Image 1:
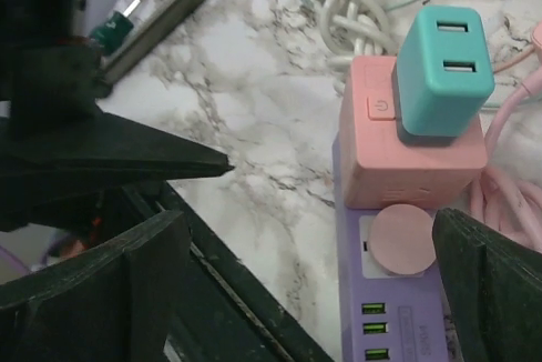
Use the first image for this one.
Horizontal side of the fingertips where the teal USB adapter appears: right
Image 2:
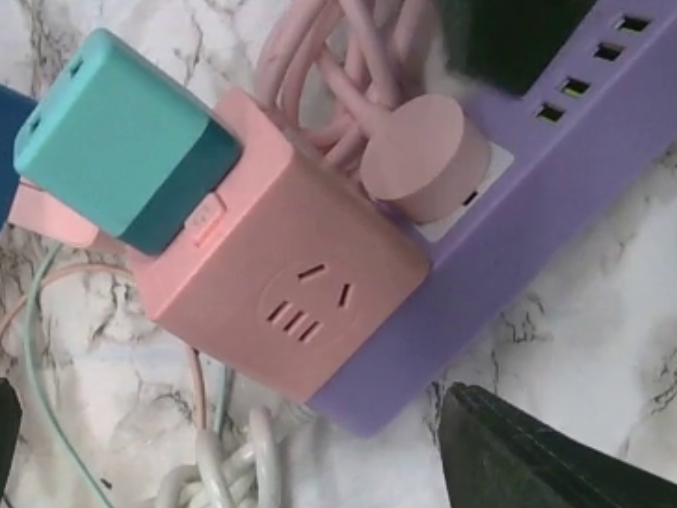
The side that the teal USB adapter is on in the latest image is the left.
